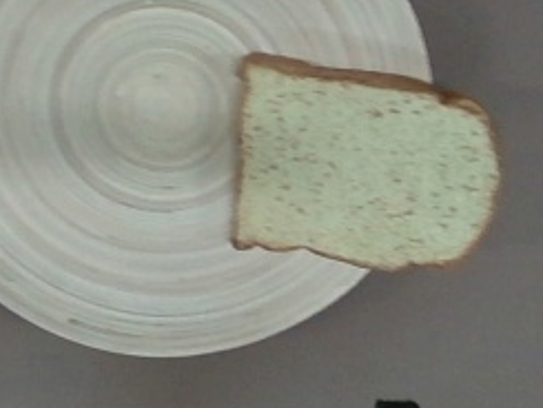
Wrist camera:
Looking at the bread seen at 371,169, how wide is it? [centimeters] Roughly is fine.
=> The width across the bread seen at 371,169 works out to 14 centimeters.
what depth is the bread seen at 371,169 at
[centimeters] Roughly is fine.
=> The distance between the lens and the bread seen at 371,169 is 46 centimeters.
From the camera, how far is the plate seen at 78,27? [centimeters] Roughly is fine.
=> The plate seen at 78,27 has a depth from the camera of 48 centimeters.
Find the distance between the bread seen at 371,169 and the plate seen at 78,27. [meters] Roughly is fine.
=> Between the bread seen at 371,169 and the plate seen at 78,27, the distance is 0.18 meters.
